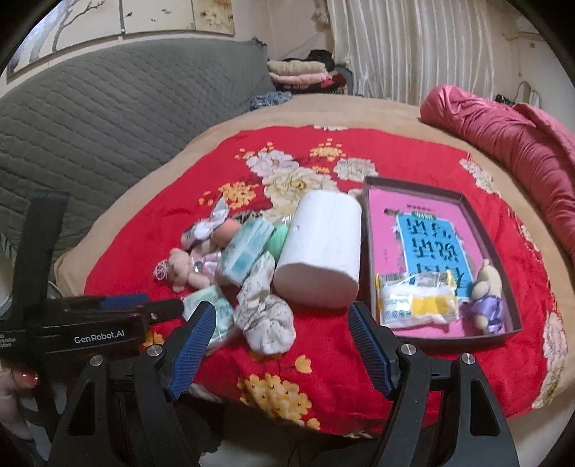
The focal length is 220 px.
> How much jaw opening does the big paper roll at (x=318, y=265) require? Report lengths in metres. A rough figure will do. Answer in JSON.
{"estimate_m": 0.08}
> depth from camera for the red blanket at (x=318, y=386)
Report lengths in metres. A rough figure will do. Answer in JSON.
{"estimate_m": 0.19}
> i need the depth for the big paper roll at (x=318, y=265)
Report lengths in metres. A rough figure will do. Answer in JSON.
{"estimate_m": 0.20}
